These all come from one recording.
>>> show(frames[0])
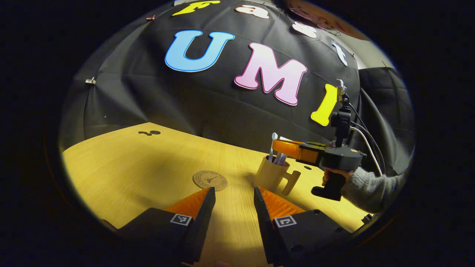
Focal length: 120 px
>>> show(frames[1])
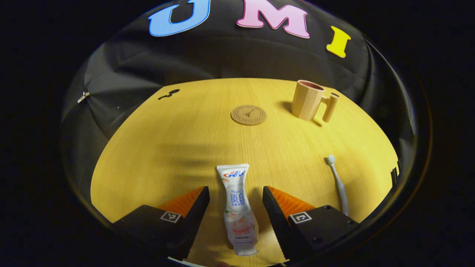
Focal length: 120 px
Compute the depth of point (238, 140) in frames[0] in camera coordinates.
It's 649 mm away.
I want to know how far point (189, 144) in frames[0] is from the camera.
Point (189, 144) in frames[0] sits about 480 mm away.
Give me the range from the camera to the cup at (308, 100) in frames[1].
The depth is 238 mm.
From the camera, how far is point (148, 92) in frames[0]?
About 456 mm.
